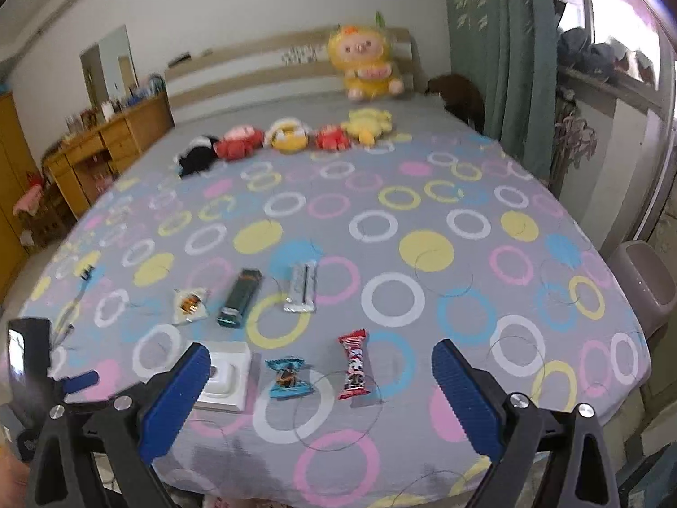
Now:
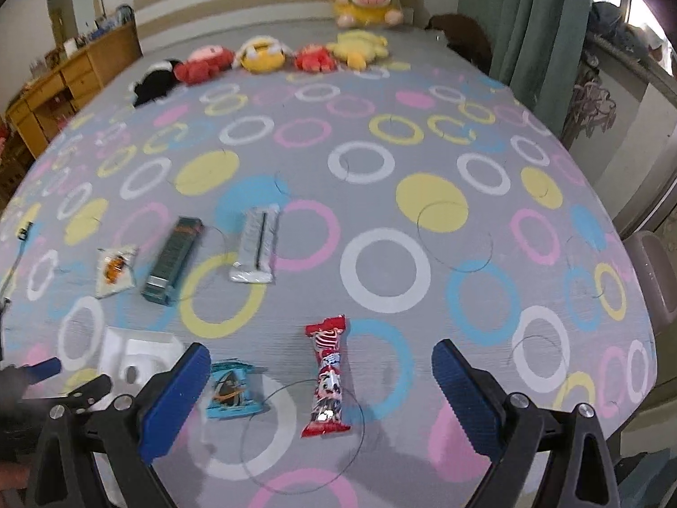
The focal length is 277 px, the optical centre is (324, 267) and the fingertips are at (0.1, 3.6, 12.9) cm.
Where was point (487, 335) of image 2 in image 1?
[470, 338]
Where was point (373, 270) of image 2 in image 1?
[384, 300]
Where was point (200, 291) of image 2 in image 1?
[262, 318]
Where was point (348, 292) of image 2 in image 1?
[366, 315]
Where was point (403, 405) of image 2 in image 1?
[409, 386]
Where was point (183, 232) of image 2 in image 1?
[248, 279]
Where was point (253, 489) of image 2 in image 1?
[301, 450]
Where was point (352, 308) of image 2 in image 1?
[370, 324]
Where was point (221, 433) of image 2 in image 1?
[280, 408]
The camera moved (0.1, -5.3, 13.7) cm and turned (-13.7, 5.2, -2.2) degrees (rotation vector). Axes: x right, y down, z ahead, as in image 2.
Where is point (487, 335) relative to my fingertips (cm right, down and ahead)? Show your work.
Same point in image 1: (470, 338)
Lens distortion: noticeable, but triangulation still works here
Corrected for the turn = (470, 338) rotated by (13.7, -5.2, 2.2) degrees = (434, 273)
Parallax in y = 273 − 335 = -62 px
Pixels from centre = 273 − 267 = 6 px
Depth = (focal length × move down − pixels from centre × move ahead) / parallax = (277 × (-5.3) − 6 × 13.7) / (-62) = (-1468.1 − 82.2) / (-62) = -1550.3 / (-62) = 25.0 cm
Right of the camera ≈ 17.3 cm
Down from the camera ≈ 7.2 cm
Offset = (right, down, depth) − fingertips = (17.3, 7.2, 25.0) − (0.1, 3.6, 12.9) = (17.2, 3.6, 12.1) cm
If I closed now, would that point be between the fingertips? no
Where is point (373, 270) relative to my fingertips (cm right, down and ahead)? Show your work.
Same point in image 1: (384, 300)
Lens distortion: small
Corrected for the turn = (384, 300) rotated by (13.7, -5.2, 2.2) degrees = (358, 235)
Parallax in y = 235 − 270 = -35 px
Pixels from centre = 235 − 267 = -32 px
Depth = (focal length × move down − pixels from centre × move ahead) / parallax = (277 × (-5.3) − (-32) × 13.7) / (-35) = (-1468.1 − (-438.4)) / (-35) = -1029.7 / (-35) = 29.4 cm
Right of the camera = (x − centre x) × depth / focal length = (373 − 324) × 29.4 / 277 = 5.2 cm
Down from the camera = (y − centre y) × depth / focal length = (270 − 267) × 29.4 / 277 = 0.3 cm
Offset = (right, down, depth) − fingertips = (5.2, 0.3, 29.4) − (0.1, 3.6, 12.9) = (5.1, -3.3, 16.5) cm
If I closed now, would that point be between the fingertips? no
